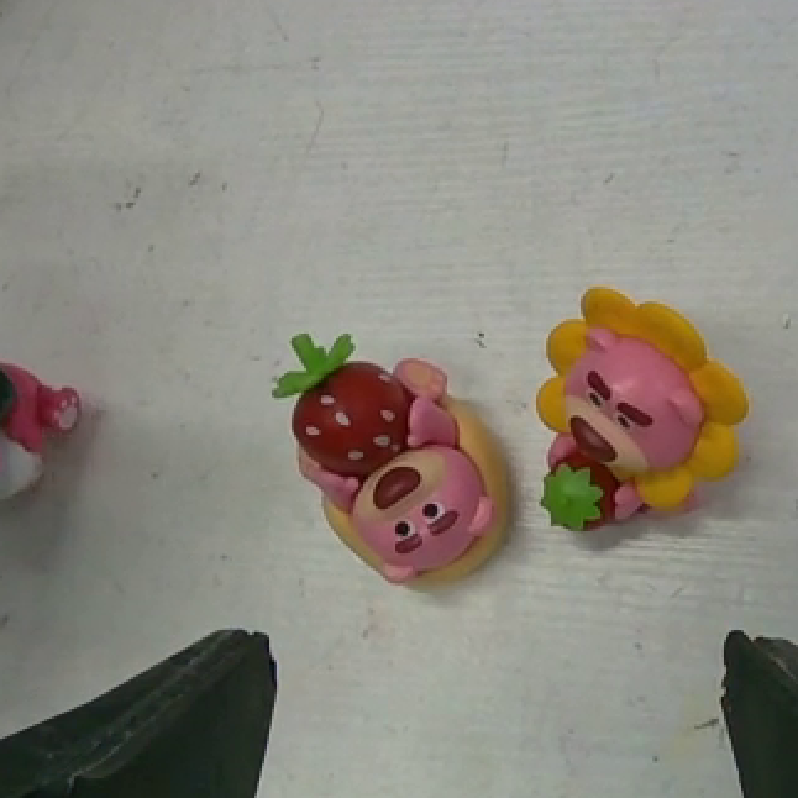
<question>Which way, left or right, should the view swing so the shot moves off the flower toy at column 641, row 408 and onto the strawberry at column 349, row 416?</question>
<answer>left</answer>
<question>In a list sorted by increasing x-coordinate, would an object exactly at the image centre come before or after the flower toy?</question>
<answer>before</answer>
